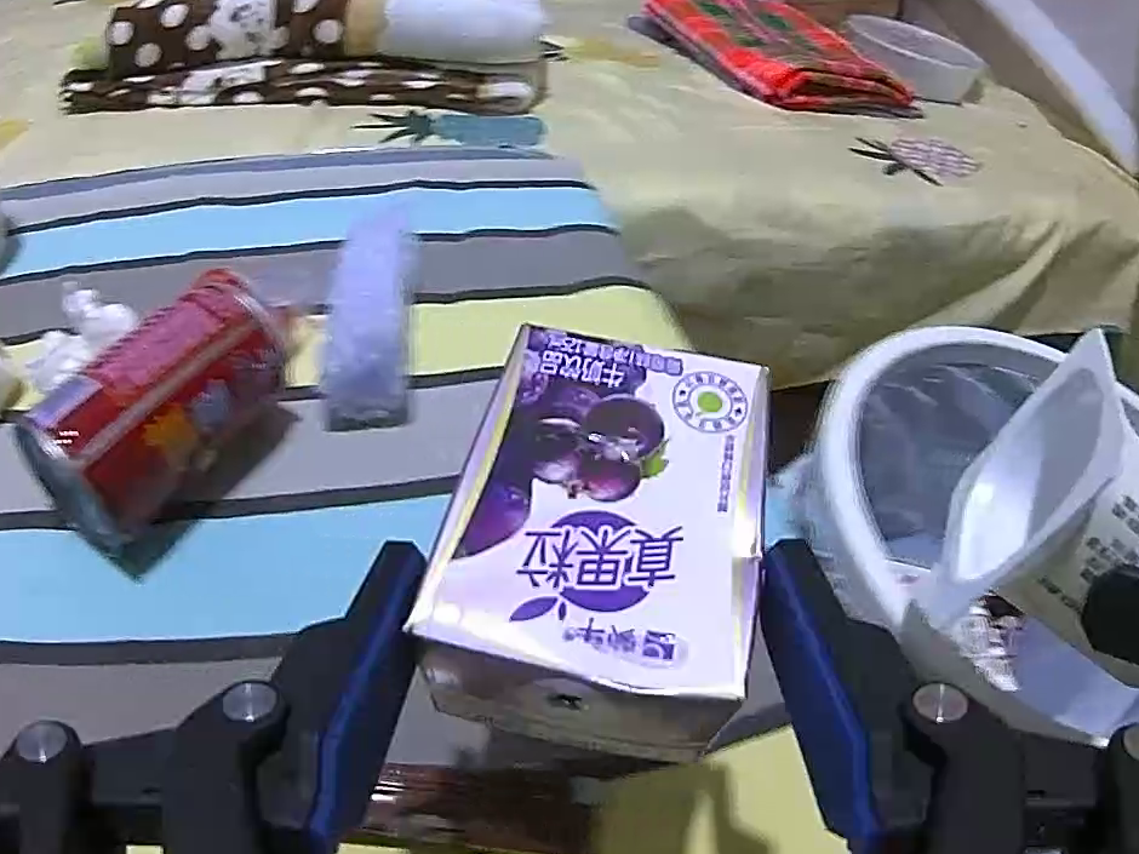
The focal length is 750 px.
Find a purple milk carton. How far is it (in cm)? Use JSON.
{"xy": [596, 537], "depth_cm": 11.6}
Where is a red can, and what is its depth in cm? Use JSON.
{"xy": [166, 403], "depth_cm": 19.1}
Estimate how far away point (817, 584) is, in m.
0.102
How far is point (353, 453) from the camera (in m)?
0.244
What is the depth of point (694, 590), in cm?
11.0
